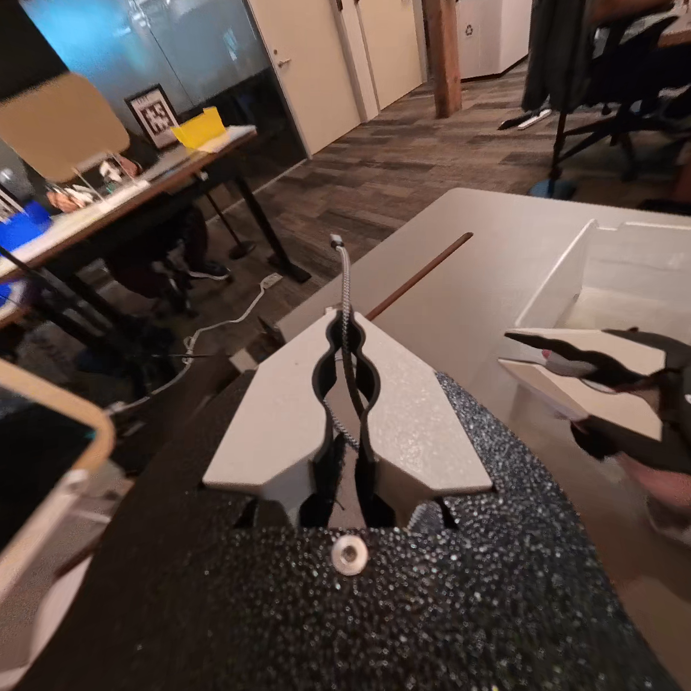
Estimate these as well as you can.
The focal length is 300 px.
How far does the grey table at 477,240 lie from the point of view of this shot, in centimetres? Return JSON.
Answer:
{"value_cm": 61.4}
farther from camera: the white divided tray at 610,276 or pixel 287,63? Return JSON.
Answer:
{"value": "pixel 287,63"}
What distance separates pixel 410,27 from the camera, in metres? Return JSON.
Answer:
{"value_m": 3.806}
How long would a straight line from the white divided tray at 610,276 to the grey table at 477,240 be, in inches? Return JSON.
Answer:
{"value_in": 9.6}
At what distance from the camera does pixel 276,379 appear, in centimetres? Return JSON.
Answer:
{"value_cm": 9.3}
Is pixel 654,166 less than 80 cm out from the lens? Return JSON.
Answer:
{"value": false}
